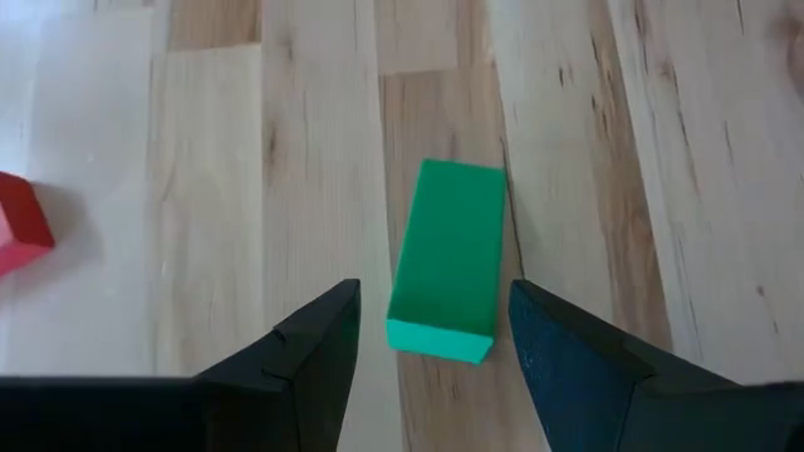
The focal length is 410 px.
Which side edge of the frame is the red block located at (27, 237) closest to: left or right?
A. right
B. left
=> B
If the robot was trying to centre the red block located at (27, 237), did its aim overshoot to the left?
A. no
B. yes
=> A
